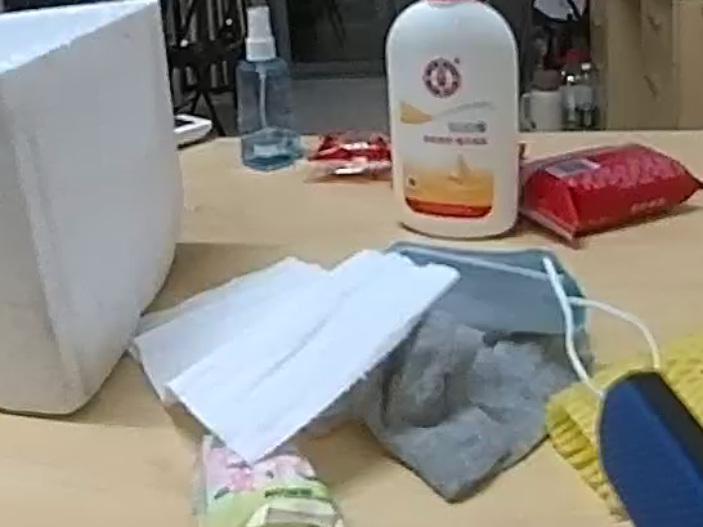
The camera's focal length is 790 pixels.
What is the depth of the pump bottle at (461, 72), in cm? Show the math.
Real size ≈ 8.0 cm
Endpoints: (386, 74), (519, 71)
Apparent size = √((519 - 386)² + (74 - 71)²) = 133 px
Depth = focal length · real size / apparent size = 790 · 8.0 / 133 = 47.5 cm
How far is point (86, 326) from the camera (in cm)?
34.2
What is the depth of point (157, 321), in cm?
41.2
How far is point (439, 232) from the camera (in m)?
0.48
